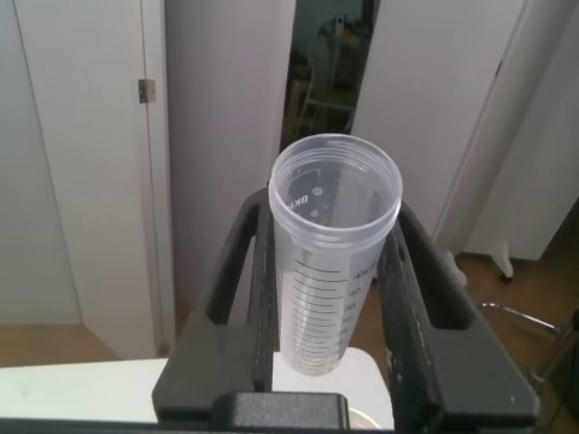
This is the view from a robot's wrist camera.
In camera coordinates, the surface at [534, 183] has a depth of 64.2 inches.
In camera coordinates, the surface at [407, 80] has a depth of 46.8 inches.
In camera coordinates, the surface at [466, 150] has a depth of 49.9 inches.
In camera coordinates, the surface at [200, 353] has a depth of 2.9 inches.
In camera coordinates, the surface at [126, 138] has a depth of 30.5 inches.
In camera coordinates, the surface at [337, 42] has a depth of 95.6 inches.
